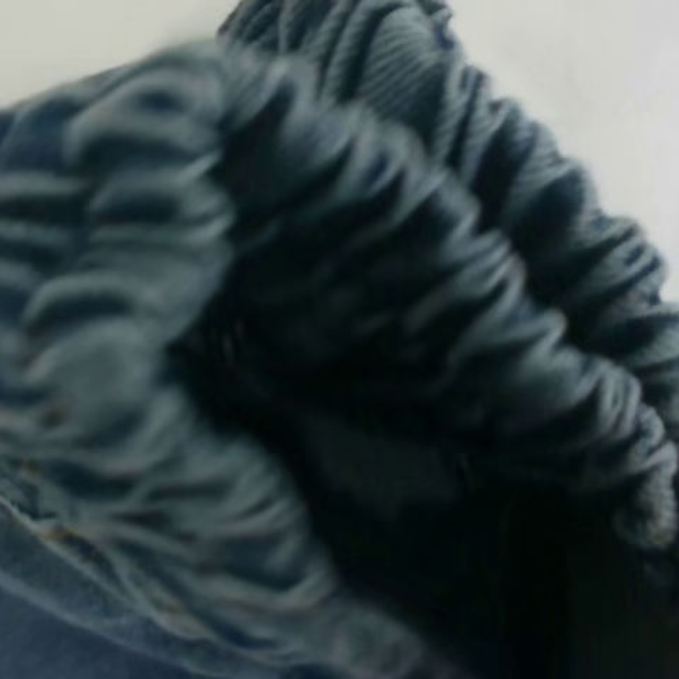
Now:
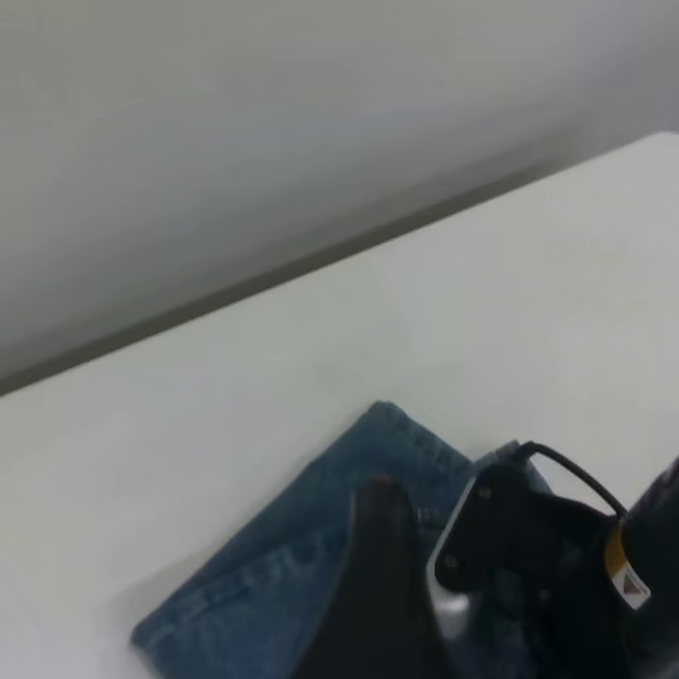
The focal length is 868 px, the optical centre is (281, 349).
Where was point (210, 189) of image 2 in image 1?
out of view
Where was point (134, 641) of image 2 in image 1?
out of view
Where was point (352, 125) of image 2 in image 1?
out of view
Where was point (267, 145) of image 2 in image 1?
out of view
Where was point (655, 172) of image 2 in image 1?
out of view
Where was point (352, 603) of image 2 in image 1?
on the gripper
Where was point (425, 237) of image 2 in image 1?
out of view
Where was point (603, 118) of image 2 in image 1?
out of view
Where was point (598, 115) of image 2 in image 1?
out of view
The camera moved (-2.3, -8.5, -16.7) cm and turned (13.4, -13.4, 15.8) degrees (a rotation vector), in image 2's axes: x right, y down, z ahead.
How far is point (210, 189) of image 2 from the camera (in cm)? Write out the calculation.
In image 1: out of view, so can't triangulate
Estimated depth ≈ 61.1 cm
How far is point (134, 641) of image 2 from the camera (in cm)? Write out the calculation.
In image 1: out of view, so can't triangulate
Estimated depth ≈ 48.2 cm
